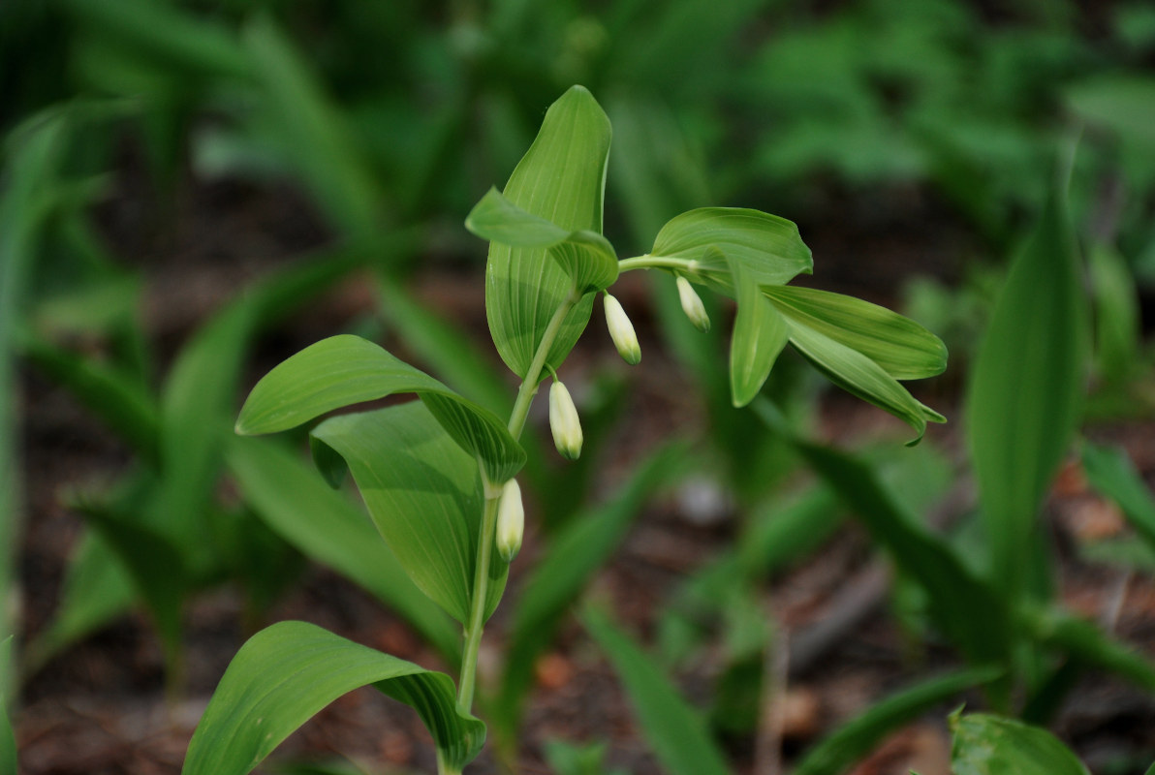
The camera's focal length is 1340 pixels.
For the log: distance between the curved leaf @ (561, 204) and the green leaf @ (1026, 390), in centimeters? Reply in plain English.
That's roughly 20.3 cm.
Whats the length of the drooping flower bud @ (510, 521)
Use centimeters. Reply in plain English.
Maybe 1.7 cm.
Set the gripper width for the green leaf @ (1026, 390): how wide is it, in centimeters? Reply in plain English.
I'd put it at 3.5 cm.
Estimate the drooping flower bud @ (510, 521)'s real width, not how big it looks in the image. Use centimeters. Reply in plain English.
Maybe 0.5 cm.
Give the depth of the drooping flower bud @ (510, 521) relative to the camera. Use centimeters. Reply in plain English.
27.3 cm.
